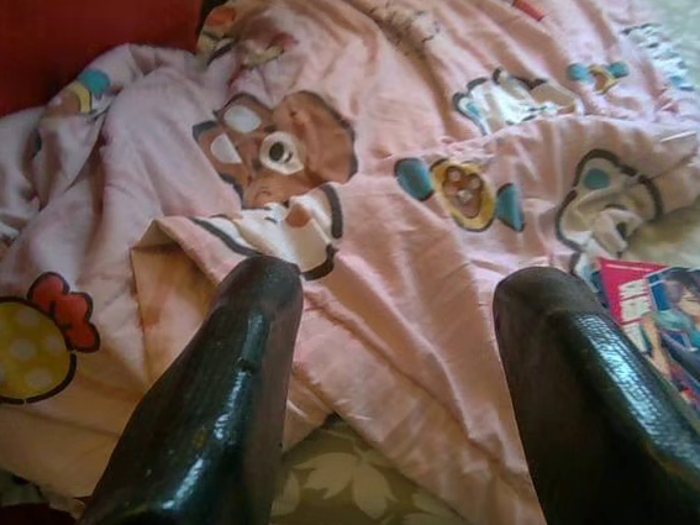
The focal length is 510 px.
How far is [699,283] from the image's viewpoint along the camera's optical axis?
47.2 centimetres

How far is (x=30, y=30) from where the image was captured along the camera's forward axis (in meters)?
0.397

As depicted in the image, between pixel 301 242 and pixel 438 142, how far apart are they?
0.250m

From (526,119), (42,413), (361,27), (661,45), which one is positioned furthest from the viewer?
(661,45)

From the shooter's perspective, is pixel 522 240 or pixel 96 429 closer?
pixel 96 429

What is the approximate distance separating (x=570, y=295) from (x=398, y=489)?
0.325 meters

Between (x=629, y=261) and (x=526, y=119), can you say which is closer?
(x=629, y=261)

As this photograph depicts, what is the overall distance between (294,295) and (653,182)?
544 mm

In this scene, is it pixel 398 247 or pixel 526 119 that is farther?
pixel 526 119

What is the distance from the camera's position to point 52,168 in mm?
388

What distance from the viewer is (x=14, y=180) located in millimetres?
384

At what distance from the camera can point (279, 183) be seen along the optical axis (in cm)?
49.7

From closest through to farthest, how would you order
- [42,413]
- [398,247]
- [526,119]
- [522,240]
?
[42,413], [398,247], [522,240], [526,119]

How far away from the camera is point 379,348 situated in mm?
357

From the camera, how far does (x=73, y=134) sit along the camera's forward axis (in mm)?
411

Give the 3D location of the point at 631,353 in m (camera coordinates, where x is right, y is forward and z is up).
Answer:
(0.038, 0.066, -0.012)

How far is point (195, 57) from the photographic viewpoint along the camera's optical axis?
2.342 feet

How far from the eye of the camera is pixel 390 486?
0.365 m

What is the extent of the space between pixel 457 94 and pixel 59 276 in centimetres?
48.9

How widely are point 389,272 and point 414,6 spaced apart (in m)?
0.556

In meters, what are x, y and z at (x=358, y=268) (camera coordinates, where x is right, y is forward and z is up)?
(0.006, 0.382, -0.005)

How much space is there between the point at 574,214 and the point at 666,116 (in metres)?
0.280

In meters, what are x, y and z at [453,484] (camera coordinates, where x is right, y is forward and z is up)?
(0.073, 0.350, -0.157)
